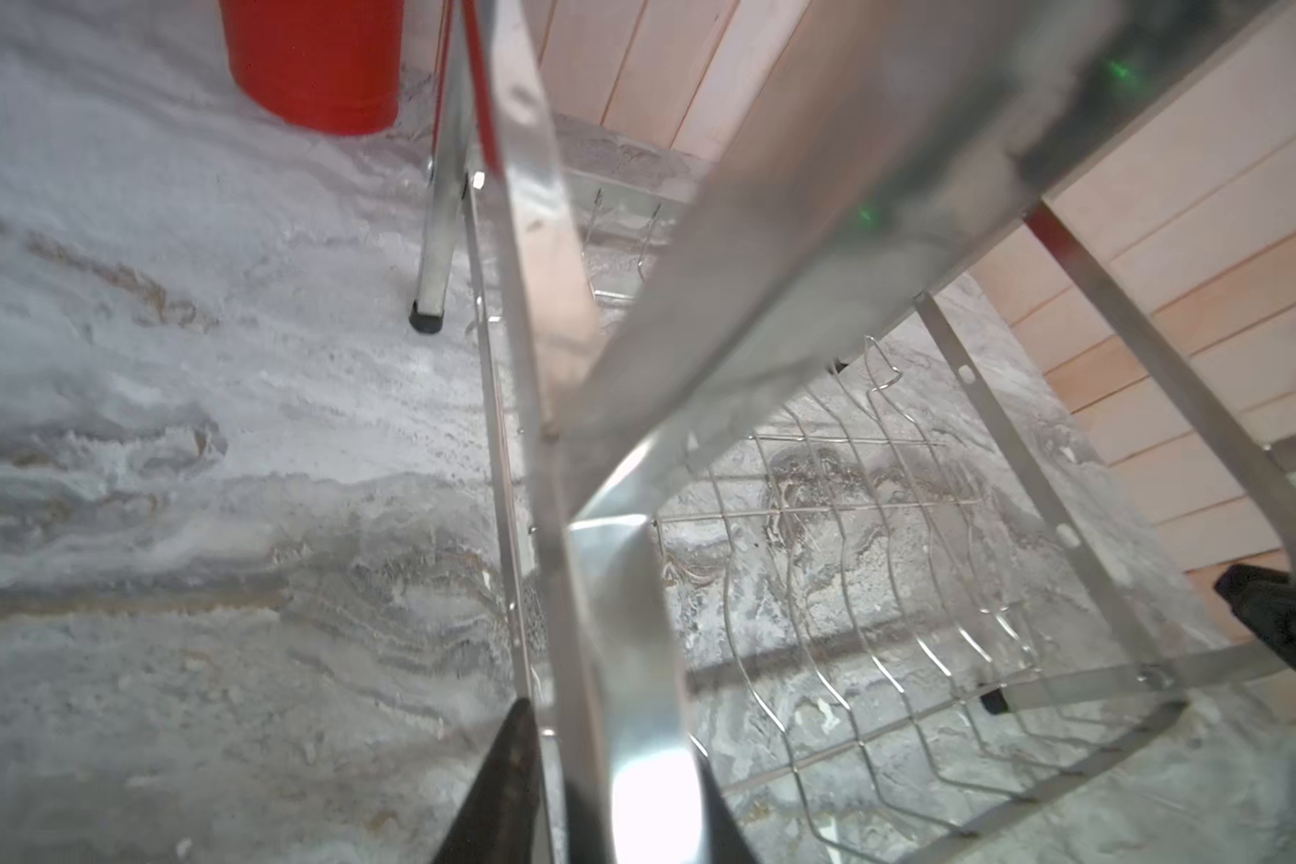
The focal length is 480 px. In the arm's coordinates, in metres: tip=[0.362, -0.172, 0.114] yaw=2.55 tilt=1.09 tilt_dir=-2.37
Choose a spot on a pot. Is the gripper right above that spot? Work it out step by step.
Pot: pixel (311, 66)
Where the gripper would land: (477, 758)
Gap right in the image ≈ -0.134 m
Gap up in the image ≈ 0.291 m
Image right, in the arm's axes = (cos(yaw), sin(yaw)) = (cos(2.55), sin(2.55)) = (-0.830, 0.558)
Image up, in the arm's axes = (-sin(yaw), cos(yaw)) = (-0.558, -0.830)
Move = gap right × image right + gap up × image up = -0.134 × (-0.830, 0.558) + 0.291 × (-0.558, -0.830) = (-0.051, -0.316) m
New position = tip + move = (0.362, -0.172) + (-0.051, -0.316) = (0.311, -0.488) m
Length of the move = √((-0.051)² + (-0.316)²) = 0.320 m
Lined up (within 0.02 m)? 0.320 ≥ 0.02, so no
